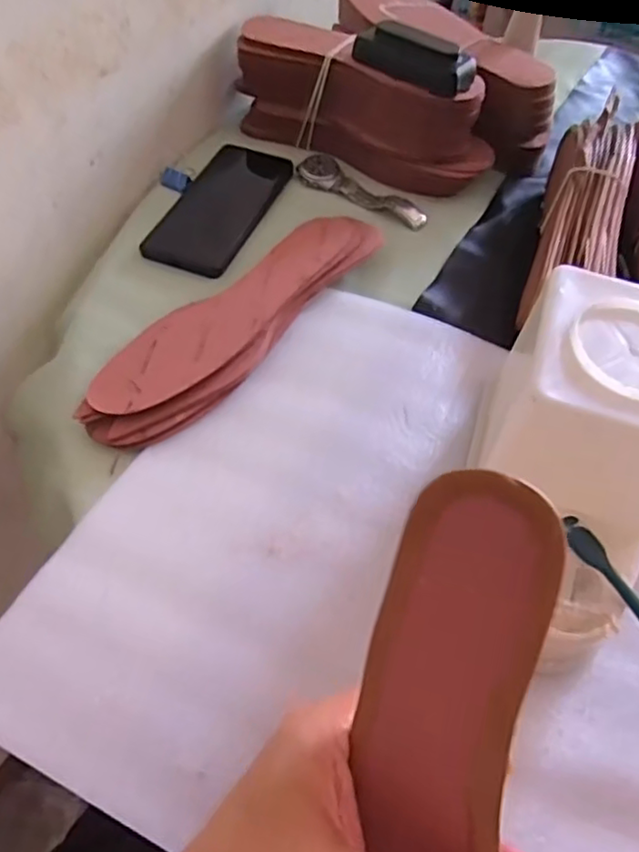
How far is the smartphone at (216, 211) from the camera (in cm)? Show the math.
Edges: (257, 150), (174, 267)
Real size across the line of sight ~ 13.0 cm
Size in the image = sqrt((257 - 174)**2 + (267 - 150)**2) = 143 px
Focal length ~ 640 px
Depth = focal length * real size / size in the image = 640 * 13.0 / 143 = 58.2 cm
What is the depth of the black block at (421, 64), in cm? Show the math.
Edges: (356, 35), (473, 81)
Real size across the line of sight ~ 10.9 cm
Size in the image = sqrt((473 - 356)**2 + (81 - 35)**2) = 126 px
Depth = focal length * real size / size in the image = 640 * 10.9 / 126 = 55.4 cm
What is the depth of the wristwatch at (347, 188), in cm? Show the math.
Edges: (298, 163), (427, 217)
Real size across the line of sight ~ 13.0 cm
Size in the image = sqrt((427 - 298)**2 + (217 - 163)**2) = 140 px
Depth = focal length * real size / size in the image = 640 * 13.0 / 140 = 59.4 cm
